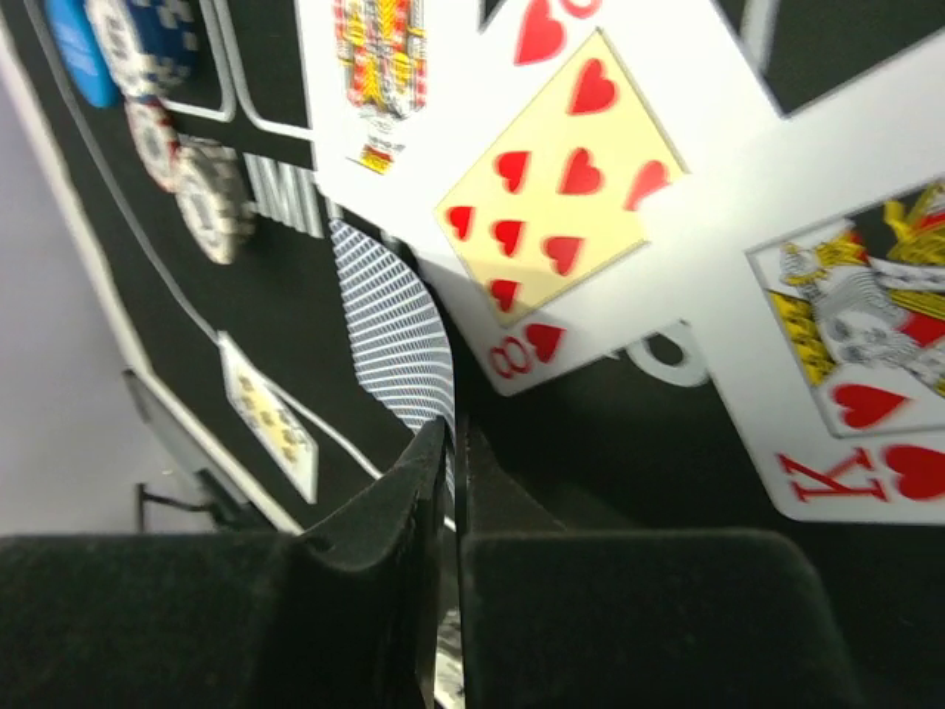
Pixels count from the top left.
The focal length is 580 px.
> For reaching the blue button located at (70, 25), does the playing card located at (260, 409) go up or down in the picture?
up
> If the goal is to move the gripper toward the blue button, is the correct sideways direction left or right?
left
> Moving left or right — which one takes the gripper away from the playing card?
right
